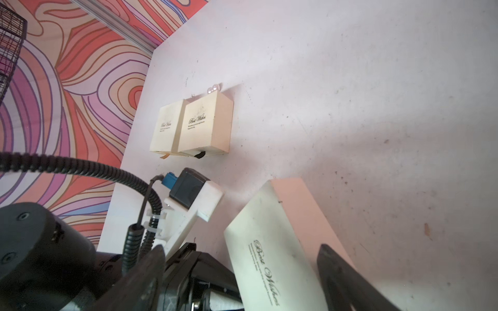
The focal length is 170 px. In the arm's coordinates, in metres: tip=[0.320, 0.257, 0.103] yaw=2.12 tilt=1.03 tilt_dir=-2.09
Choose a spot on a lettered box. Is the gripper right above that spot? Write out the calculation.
Lettered box: at (269, 255)
Where the gripper would land: (268, 250)
Gap right in the image ~ 0.000 m
Gap up in the image ~ -0.002 m
Image right, in the arm's axes = (cos(yaw), sin(yaw)) = (cos(2.12), sin(2.12)) = (-0.522, 0.853)
Image up, in the arm's axes = (-sin(yaw), cos(yaw)) = (-0.853, -0.522)
Move = gap right * image right + gap up * image up = 0.000 * (-0.522, 0.853) + (-0.002) * (-0.853, -0.522) = (0.002, 0.001) m
Target = tip + move = (0.320, 0.257) + (0.002, 0.001) = (0.322, 0.258) m
Distance to move = sqrt(0.002**2 + 0.001**2) = 0.002 m
Lined up (within 0.02 m)? 0.002 < 0.02, so yes
